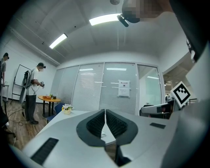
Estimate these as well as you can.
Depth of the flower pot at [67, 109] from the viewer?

81 centimeters

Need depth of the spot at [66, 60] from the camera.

254 centimeters

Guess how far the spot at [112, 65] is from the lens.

169 centimeters

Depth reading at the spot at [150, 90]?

127 centimeters

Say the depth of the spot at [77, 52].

244 centimeters

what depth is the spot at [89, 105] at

153 centimeters

